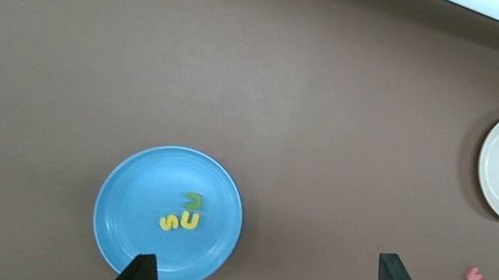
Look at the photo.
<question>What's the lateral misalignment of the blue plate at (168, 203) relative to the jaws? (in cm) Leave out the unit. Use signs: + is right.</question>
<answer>-17.0</answer>
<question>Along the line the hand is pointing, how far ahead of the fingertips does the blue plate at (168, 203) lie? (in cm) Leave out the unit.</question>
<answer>36.7</answer>
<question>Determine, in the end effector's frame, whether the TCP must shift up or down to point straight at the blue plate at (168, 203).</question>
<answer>down</answer>
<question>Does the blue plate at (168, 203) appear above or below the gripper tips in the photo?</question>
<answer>above</answer>
